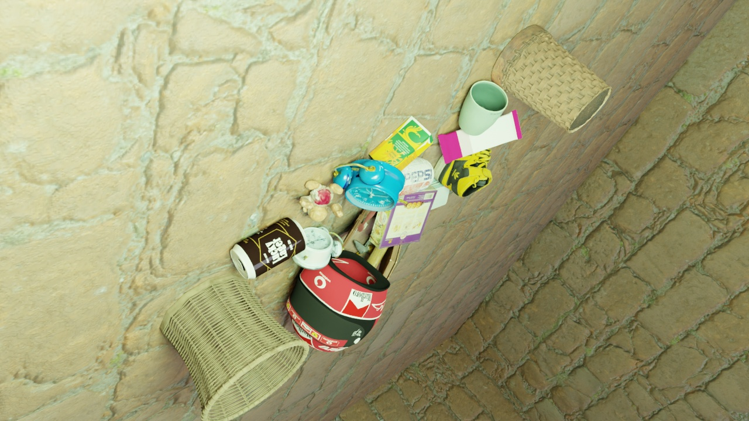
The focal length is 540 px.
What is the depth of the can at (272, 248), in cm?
99.0
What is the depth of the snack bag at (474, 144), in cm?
123.5
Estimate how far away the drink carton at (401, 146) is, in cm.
106.8
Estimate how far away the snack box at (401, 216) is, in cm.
126.9
